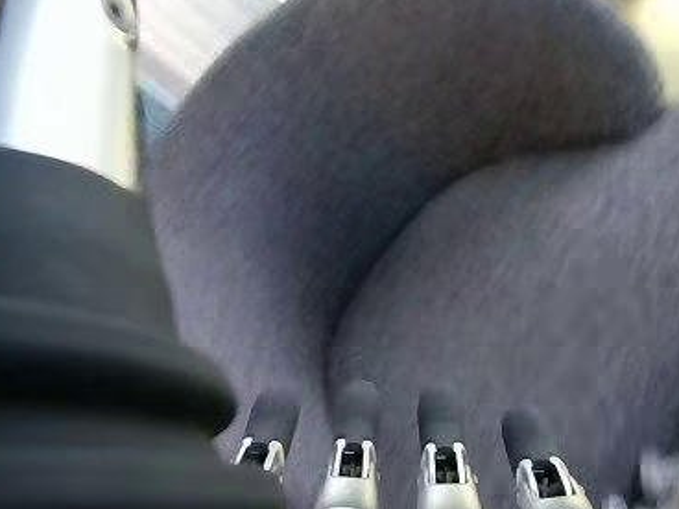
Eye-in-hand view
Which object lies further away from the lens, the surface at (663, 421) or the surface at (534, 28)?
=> the surface at (534, 28)
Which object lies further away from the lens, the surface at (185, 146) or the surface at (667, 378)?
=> the surface at (185, 146)
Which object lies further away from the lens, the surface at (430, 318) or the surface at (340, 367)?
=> the surface at (340, 367)
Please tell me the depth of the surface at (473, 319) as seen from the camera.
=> approx. 61.9 cm
